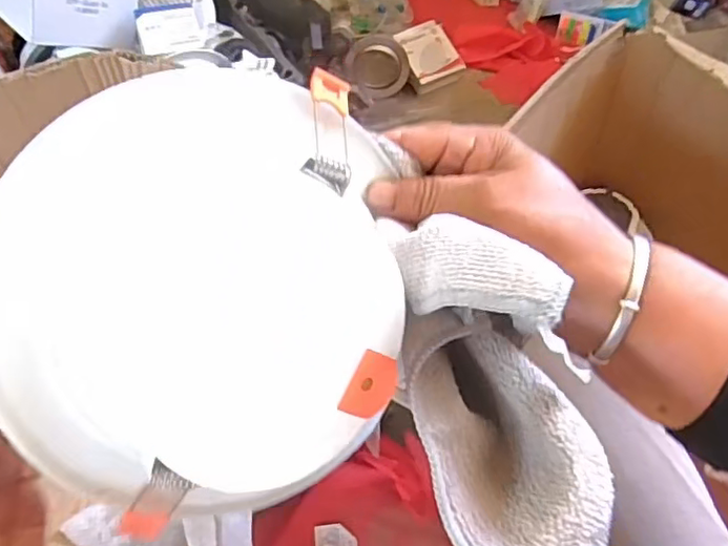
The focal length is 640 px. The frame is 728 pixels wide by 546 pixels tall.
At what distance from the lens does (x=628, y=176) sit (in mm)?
988

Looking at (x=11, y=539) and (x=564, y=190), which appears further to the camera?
(x=11, y=539)

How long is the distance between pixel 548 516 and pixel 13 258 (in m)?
0.214

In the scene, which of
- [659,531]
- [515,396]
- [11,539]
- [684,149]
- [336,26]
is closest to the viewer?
[515,396]

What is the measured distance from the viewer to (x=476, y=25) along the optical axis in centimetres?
153.8

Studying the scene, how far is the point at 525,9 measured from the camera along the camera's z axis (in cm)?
149.9

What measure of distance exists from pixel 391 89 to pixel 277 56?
15.37 inches

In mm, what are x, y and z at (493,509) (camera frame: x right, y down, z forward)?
(50, 91, 244)

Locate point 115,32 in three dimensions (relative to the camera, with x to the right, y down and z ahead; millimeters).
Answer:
(-356, -346, 920)

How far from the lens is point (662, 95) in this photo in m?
0.876

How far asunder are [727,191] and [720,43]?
70.5 cm

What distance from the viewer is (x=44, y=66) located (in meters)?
0.666

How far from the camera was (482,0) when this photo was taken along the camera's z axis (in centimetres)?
157.2

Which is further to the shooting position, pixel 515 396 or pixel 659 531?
pixel 659 531

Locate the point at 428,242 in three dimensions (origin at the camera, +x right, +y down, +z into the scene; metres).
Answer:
(0.024, -0.011, 0.232)

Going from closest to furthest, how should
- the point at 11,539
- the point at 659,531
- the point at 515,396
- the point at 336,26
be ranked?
the point at 515,396 → the point at 11,539 → the point at 659,531 → the point at 336,26

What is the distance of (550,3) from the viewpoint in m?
1.484

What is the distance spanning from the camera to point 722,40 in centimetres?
141.0

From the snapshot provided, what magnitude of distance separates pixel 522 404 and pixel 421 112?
118.4 cm

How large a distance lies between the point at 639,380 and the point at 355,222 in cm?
14.6

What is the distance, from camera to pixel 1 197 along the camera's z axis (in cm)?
22.4

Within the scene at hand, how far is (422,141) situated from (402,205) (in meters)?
0.032

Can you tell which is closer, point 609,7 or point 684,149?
point 684,149
